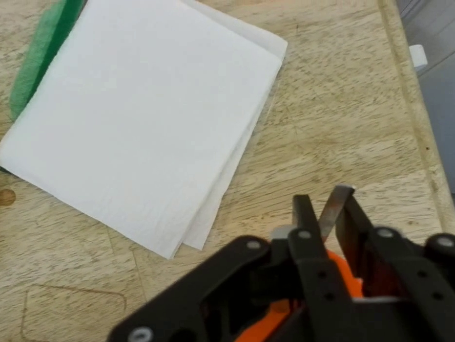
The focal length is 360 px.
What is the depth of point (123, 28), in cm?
25.8
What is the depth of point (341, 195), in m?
0.163
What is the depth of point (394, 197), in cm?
26.3
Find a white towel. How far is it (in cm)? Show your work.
Pixel: (126, 140)
Edges: (52, 62), (240, 156)
Apparent span = sqrt((240 - 52)^2 + (156 - 62)^2) = 210 px
True span ≈ 15.0 cm
Depth = focal length * true span / apparent span = 360 * 15.0 / 210 = 25.7 cm
